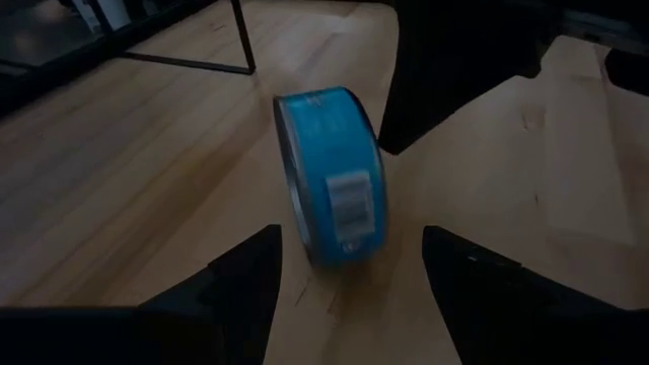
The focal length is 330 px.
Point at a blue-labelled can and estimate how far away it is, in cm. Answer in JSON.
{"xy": [328, 140], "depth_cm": 12.8}
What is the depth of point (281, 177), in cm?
22.9
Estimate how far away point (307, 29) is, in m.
0.415
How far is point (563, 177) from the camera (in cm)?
20.8
